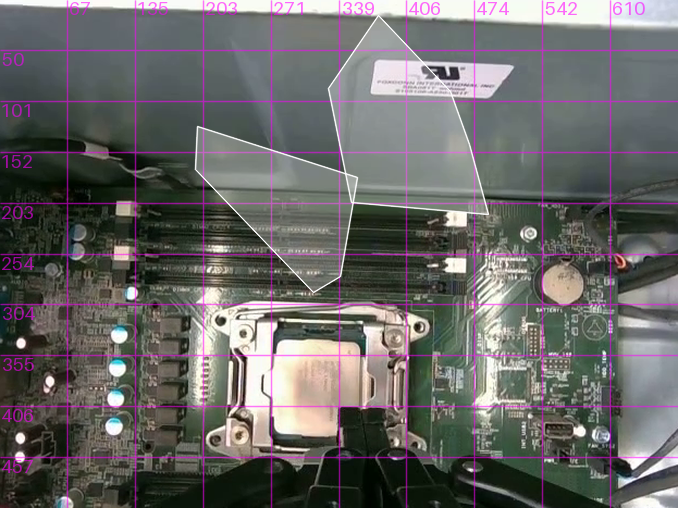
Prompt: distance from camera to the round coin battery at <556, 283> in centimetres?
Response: 20.1 cm

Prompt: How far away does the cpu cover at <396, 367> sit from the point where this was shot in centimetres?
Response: 19.7 cm

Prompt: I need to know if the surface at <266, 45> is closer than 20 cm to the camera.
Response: Yes

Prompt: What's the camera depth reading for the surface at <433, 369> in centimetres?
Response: 20.3 cm

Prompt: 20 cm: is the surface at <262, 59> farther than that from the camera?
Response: No

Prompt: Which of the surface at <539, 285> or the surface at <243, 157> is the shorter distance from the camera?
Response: The surface at <243, 157>

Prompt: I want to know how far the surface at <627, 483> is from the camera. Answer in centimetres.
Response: 19.9 cm

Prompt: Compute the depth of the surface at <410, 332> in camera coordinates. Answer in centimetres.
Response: 20.3 cm

